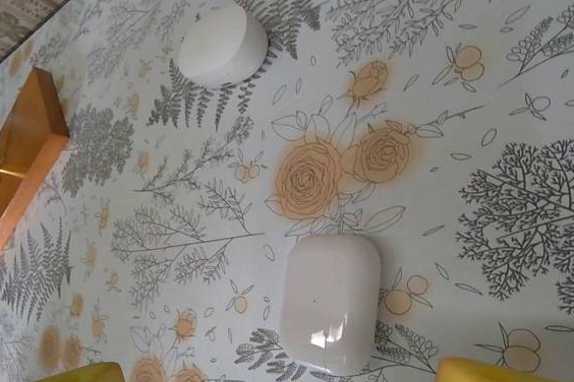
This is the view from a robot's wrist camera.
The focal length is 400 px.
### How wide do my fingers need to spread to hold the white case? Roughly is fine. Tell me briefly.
The span of the white case from edge to edge is 41 millimetres.

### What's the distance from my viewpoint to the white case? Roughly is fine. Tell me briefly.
In this image, the depth of the white case is roughly 163 millimetres.

